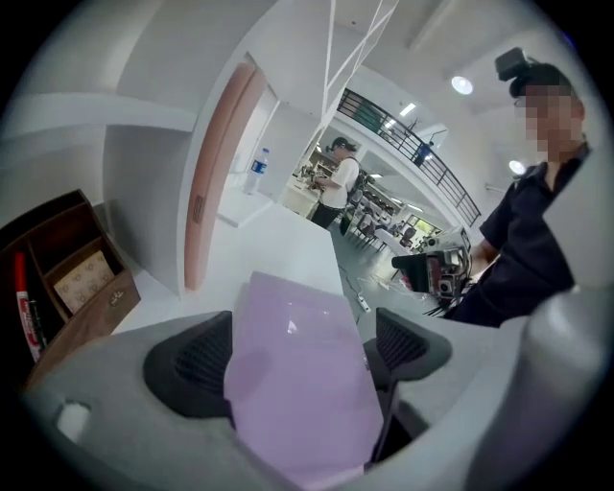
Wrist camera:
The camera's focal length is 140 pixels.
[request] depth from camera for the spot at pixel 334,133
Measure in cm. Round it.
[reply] Maybe 384 centimetres.
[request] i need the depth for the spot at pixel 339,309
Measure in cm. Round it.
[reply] Roughly 31 centimetres.
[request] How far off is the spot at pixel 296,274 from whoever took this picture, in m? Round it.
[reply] Estimated at 0.40 metres.
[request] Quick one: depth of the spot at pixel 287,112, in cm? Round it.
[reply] It's roughly 59 centimetres from the lens.
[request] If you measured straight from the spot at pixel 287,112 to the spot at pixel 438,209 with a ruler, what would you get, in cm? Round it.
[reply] Straight line: 563 centimetres.
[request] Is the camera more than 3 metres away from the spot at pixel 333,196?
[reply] no
